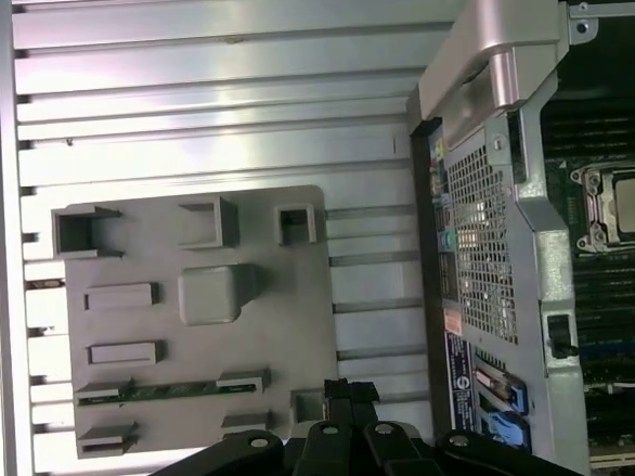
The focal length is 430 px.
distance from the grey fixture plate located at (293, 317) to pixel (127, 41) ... 28 cm.
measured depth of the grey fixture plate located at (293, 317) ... 36 cm.
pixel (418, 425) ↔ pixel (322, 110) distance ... 28 cm.
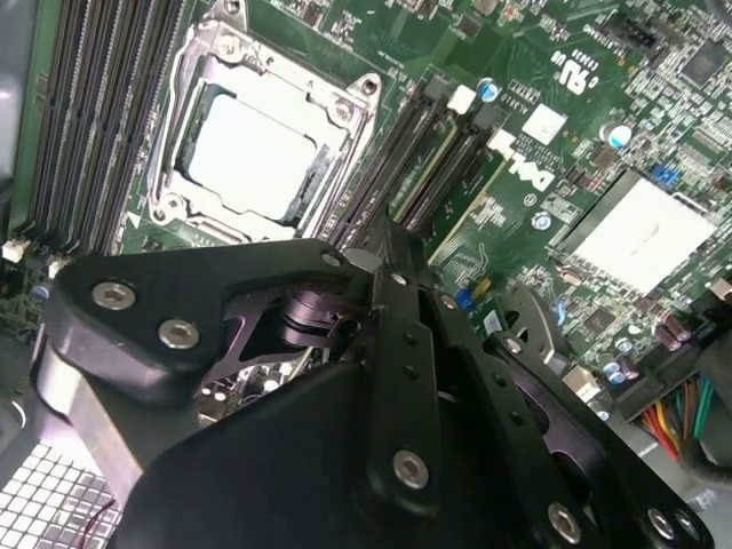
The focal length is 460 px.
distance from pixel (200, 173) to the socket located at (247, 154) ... 2 cm.
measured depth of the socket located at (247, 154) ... 18 cm.
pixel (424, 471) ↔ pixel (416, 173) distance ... 14 cm.
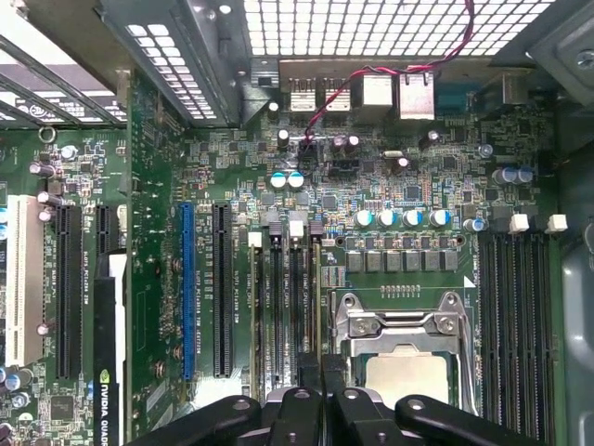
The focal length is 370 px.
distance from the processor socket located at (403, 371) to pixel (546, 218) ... 11 cm.
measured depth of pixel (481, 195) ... 20 cm.
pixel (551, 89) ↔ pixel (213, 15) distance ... 19 cm.
